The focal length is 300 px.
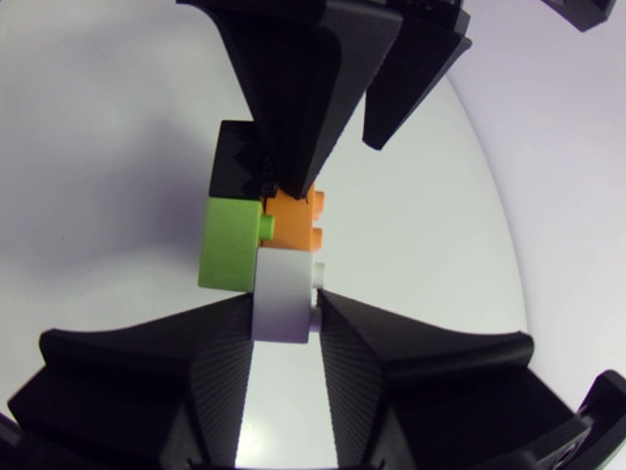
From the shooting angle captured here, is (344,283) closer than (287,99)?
No

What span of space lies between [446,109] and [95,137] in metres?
0.596

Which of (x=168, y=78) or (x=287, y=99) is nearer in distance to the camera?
(x=287, y=99)

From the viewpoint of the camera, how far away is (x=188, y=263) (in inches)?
6.38

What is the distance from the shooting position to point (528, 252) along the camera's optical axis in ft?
1.871

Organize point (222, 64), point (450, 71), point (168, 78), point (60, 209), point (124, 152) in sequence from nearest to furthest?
point (60, 209), point (124, 152), point (168, 78), point (222, 64), point (450, 71)

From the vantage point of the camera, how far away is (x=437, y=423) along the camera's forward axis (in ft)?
0.120

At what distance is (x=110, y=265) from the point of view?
13.3 cm

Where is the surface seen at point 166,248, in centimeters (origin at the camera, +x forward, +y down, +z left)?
(15.6, 0.9, 8.4)

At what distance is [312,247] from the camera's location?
135 mm

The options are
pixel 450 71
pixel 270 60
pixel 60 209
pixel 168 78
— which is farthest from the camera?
pixel 450 71

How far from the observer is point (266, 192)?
0.127 meters

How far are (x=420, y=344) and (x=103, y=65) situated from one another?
239mm

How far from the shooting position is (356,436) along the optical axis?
0.061 metres

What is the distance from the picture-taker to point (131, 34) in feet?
0.537

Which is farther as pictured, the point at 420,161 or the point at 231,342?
the point at 420,161

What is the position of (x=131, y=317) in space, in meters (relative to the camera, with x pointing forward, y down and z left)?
(0.133, 0.046, 0.096)

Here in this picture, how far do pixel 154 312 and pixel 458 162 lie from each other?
1.644 ft

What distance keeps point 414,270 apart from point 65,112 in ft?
1.079

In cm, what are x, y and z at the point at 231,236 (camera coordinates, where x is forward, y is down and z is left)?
(11.2, 0.1, 3.1)

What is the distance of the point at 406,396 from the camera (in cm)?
4.4

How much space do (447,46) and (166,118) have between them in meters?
0.175

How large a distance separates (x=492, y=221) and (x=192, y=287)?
556 millimetres
